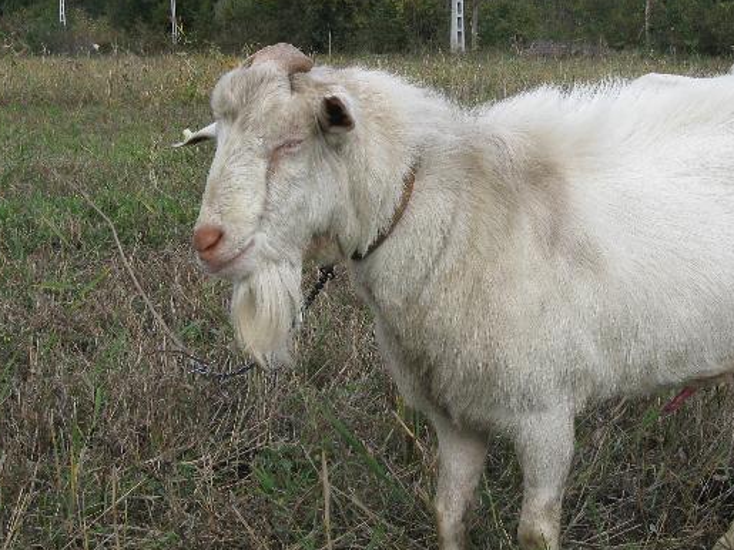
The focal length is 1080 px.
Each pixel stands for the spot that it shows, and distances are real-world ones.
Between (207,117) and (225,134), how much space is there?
10424 mm

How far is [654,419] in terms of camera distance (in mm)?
3874

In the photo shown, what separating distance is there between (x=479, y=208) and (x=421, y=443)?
118 centimetres

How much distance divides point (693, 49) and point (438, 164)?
26.7m

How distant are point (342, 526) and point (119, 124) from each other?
9.55 metres

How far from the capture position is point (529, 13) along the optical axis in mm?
32791

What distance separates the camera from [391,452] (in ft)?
12.9

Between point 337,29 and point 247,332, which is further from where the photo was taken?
point 337,29

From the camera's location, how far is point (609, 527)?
357 centimetres

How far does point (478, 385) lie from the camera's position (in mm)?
2883

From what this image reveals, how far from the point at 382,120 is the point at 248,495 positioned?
1.48 metres

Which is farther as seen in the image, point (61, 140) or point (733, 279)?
point (61, 140)

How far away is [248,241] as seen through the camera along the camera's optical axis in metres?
2.55

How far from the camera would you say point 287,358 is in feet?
9.61

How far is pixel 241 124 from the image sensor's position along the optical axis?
260 centimetres

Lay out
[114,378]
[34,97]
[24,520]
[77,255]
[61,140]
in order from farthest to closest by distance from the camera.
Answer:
1. [34,97]
2. [61,140]
3. [77,255]
4. [114,378]
5. [24,520]

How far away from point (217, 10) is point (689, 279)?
36321mm

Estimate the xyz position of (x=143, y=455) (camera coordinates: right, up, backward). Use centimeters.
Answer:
(-77, -62, -381)

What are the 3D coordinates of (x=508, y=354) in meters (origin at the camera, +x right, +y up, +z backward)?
(0.37, -0.21, -2.83)

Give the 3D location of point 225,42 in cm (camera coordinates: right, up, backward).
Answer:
(-460, 760, -3528)

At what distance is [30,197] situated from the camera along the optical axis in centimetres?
741

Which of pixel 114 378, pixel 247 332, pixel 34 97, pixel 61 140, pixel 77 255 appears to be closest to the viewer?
pixel 247 332

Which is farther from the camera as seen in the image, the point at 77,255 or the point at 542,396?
the point at 77,255
